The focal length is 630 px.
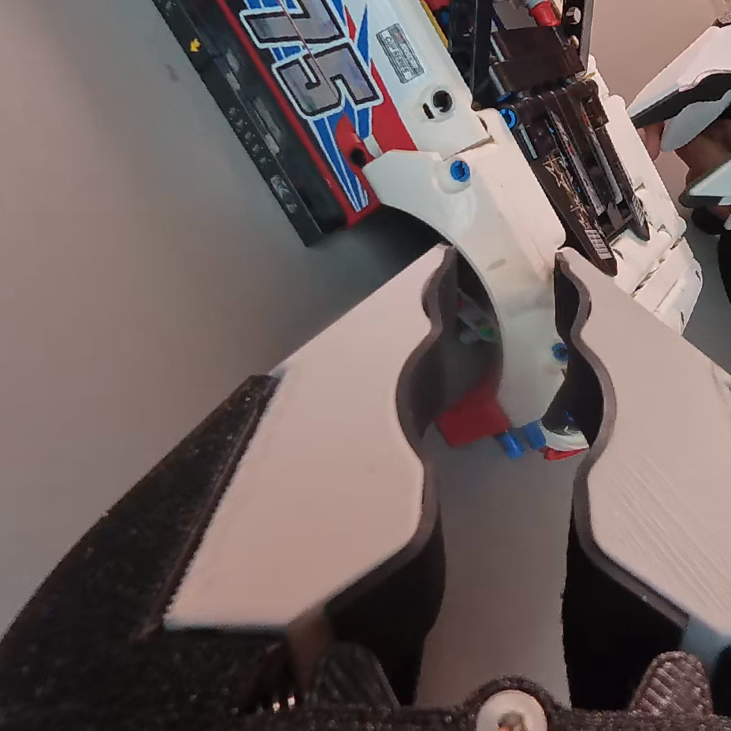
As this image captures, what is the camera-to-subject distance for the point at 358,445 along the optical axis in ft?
0.29

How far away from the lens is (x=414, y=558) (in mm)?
72

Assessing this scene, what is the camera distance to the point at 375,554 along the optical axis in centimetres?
7.3

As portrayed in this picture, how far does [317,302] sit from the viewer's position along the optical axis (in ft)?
0.54

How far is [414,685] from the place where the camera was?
0.15 metres

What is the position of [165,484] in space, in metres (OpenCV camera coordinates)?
(-0.023, 0.014, 0.086)

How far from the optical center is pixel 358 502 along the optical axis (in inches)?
3.12

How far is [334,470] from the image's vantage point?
0.08 metres

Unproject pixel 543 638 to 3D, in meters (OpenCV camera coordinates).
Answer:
(0.051, 0.076, 0.175)

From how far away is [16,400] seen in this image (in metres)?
0.12

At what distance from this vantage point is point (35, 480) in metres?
0.12
